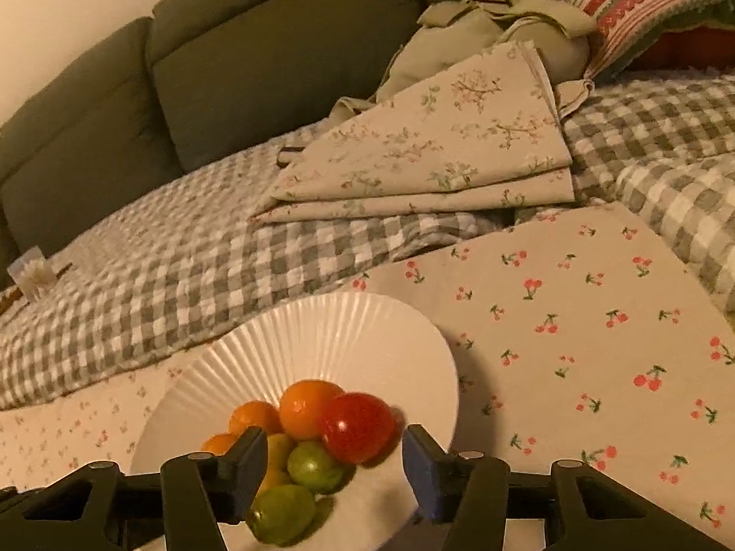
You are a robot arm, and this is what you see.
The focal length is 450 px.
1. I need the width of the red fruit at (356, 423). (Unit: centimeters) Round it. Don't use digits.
four centimetres
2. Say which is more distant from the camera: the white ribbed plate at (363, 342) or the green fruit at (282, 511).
the white ribbed plate
